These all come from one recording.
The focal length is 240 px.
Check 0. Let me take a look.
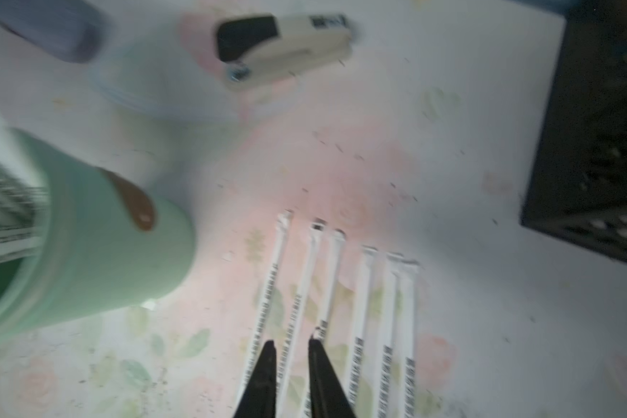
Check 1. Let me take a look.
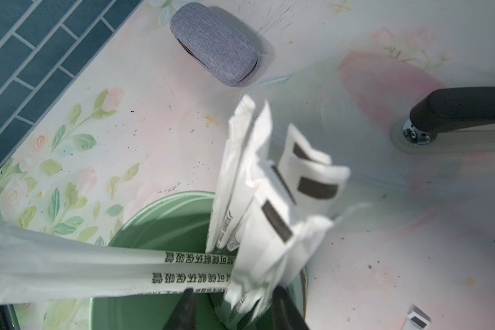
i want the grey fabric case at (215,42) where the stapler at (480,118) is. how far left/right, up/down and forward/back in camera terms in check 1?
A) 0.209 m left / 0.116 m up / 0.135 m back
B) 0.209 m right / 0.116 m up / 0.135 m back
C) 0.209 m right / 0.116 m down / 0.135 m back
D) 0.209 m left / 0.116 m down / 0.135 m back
C
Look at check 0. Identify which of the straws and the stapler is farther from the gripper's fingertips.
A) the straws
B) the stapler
B
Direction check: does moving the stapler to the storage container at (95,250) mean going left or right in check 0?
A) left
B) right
A
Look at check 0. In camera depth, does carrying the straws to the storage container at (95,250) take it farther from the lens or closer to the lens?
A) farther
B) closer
B
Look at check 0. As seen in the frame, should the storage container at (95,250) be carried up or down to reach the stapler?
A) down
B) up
B
